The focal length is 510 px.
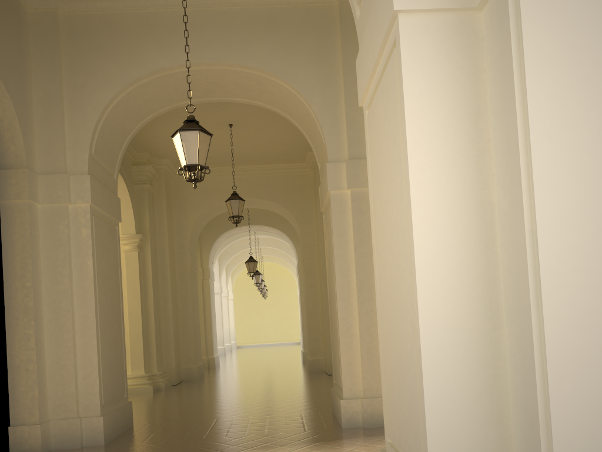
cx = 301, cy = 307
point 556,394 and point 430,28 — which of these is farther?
point 430,28

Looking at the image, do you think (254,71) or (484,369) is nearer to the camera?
(484,369)

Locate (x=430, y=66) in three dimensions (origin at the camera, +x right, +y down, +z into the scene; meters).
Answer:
(0.83, -1.56, 3.32)

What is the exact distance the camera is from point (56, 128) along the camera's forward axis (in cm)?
758

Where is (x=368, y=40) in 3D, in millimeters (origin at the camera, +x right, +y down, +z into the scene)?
(543, -2142, 4121)

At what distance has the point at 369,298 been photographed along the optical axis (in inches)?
303

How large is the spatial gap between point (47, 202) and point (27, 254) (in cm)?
85

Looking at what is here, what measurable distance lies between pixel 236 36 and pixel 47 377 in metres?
5.81

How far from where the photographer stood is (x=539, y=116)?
2.93 meters

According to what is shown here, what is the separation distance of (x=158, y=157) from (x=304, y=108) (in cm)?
789

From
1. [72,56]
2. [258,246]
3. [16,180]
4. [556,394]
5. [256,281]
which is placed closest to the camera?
[556,394]

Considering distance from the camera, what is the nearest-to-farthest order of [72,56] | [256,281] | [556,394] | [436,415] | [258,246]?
[556,394] < [436,415] < [72,56] < [256,281] < [258,246]

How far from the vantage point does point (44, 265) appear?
7510 millimetres

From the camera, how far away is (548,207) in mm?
2918

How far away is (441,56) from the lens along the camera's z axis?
3327 mm

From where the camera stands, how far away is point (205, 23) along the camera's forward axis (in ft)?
25.6

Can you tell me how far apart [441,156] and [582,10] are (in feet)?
3.57

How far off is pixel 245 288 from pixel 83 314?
35270 mm

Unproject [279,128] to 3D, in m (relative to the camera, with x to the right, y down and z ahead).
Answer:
(-0.55, -4.60, 13.19)

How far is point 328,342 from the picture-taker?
601 inches

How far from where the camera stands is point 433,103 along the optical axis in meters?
3.32

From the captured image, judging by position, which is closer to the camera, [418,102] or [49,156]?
[418,102]

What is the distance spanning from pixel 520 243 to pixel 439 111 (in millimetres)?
1016
